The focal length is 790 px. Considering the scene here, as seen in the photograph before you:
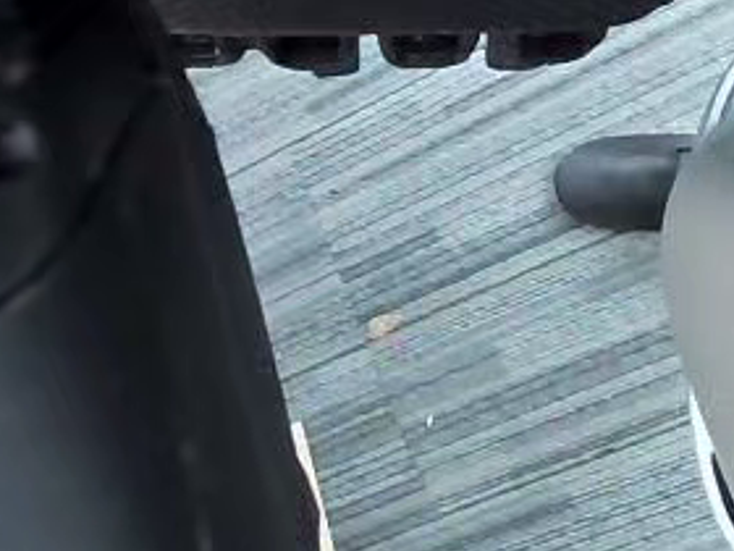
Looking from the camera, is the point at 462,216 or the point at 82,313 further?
the point at 462,216

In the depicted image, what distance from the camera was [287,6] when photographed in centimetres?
7.6

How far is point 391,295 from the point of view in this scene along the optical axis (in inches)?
24.39

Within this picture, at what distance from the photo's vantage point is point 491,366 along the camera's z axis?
0.599 meters

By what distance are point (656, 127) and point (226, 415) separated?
0.567 meters

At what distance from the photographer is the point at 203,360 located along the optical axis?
2.41 inches

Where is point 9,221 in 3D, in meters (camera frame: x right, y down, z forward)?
(-0.021, -0.003, 0.044)

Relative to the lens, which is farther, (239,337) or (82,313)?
(239,337)

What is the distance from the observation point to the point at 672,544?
1.862ft

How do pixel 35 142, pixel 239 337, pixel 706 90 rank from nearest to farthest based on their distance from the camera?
1. pixel 35 142
2. pixel 239 337
3. pixel 706 90

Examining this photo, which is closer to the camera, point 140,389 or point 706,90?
point 140,389

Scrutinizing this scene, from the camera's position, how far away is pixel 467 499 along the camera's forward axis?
601mm

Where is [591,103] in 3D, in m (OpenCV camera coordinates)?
(0.165, -0.127, 0.586)

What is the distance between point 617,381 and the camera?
0.578 m

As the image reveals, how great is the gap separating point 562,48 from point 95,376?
77mm

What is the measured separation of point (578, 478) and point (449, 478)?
0.297 ft

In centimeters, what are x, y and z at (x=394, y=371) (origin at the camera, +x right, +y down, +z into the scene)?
(2.1, 7.3, 61.7)

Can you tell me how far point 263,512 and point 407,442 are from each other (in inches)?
21.88

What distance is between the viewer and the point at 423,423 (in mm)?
610

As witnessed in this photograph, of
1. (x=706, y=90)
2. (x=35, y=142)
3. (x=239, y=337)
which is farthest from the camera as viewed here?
(x=706, y=90)

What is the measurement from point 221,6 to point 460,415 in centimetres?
55.1

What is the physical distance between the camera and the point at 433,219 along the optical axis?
2.013 ft

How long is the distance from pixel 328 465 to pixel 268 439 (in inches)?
22.48
